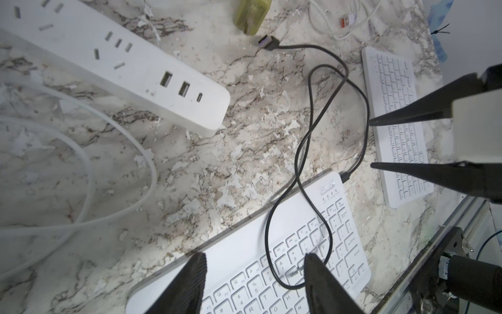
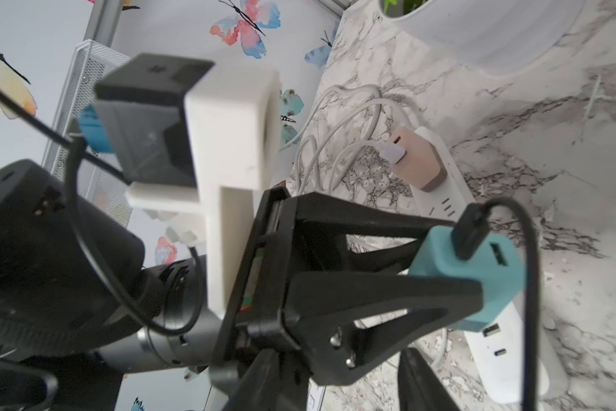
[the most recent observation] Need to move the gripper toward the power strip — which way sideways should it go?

Right

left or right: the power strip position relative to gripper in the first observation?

Left

